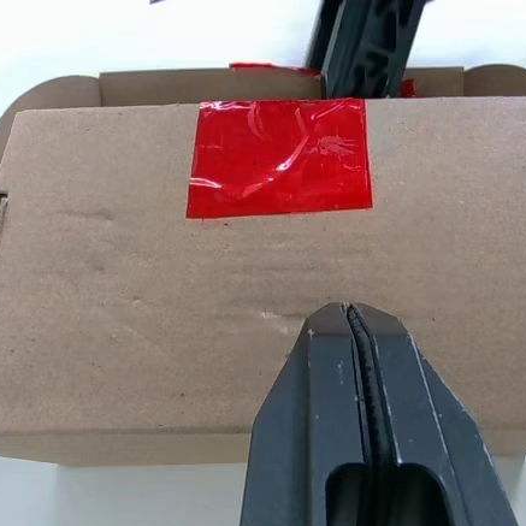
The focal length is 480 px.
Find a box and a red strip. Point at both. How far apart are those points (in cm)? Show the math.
Box: at (124, 330), depth ≈ 10.0 cm
Red strip: at (269, 157), depth ≈ 11.5 cm
Difference across the image ≈ 5.0 cm
Depth difference = 11.5 - 10.0 = 1.5 cm
Distance = sqrt(difference across the image^2 + depth difference^2) = sqrt(5.0^2 + 1.5^2) = 5.2 cm
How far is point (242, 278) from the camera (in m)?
0.108
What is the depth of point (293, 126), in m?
0.119
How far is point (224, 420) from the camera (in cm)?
9.0
